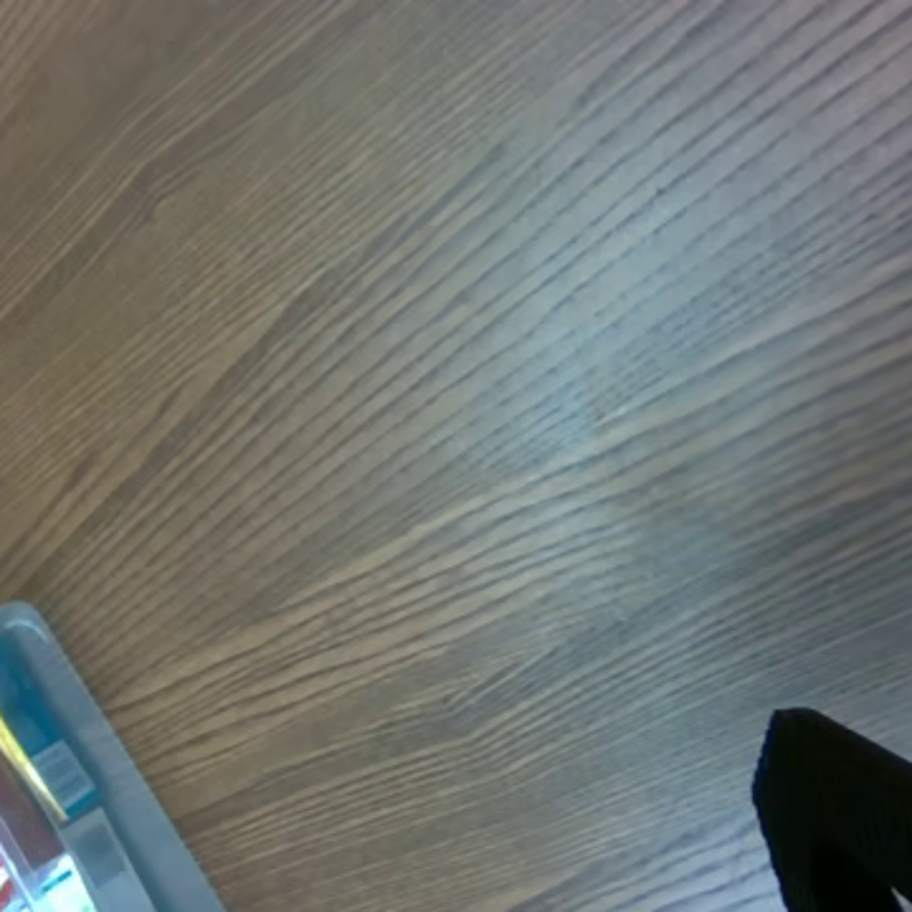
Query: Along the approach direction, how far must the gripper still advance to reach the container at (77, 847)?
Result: 22.6 centimeters or so.
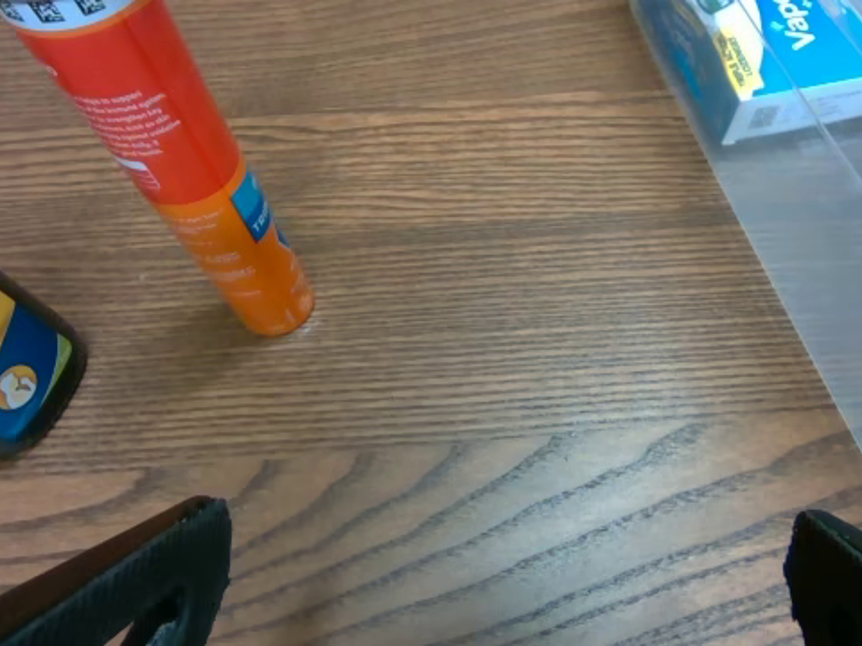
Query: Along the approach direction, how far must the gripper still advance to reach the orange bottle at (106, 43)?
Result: 6.0 centimeters or so.
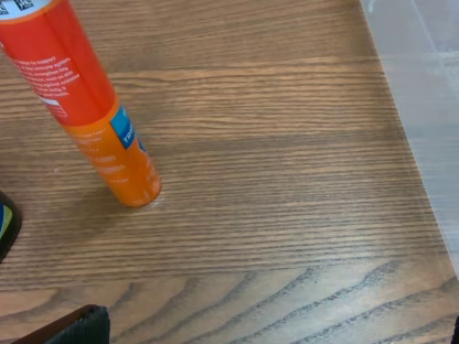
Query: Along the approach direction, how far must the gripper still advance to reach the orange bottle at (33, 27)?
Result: 6.1 centimeters or so.
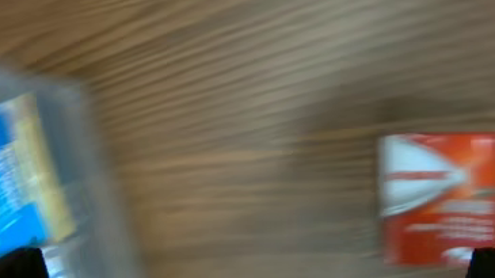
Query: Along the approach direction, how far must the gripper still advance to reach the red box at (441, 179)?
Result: 14.4 centimeters or so.
